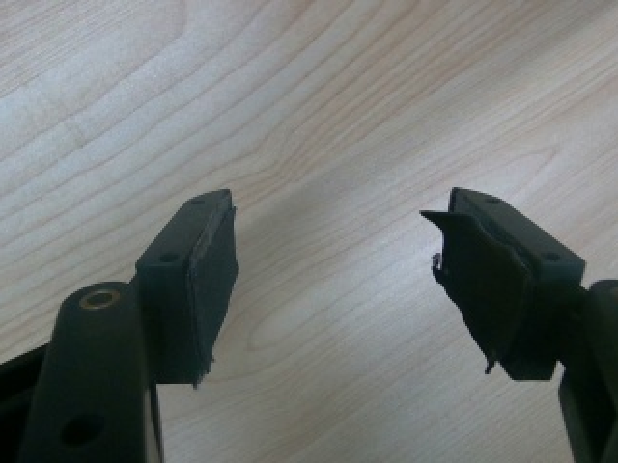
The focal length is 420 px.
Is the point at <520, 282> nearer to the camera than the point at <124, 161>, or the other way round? The point at <520, 282>.
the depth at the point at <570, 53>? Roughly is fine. 18 centimetres.
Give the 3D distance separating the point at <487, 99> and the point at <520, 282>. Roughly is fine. 12 centimetres.
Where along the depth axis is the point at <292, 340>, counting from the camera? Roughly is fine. 17 centimetres.
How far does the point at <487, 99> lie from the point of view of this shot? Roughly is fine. 18 centimetres.
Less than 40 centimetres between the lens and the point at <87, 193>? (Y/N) Y.
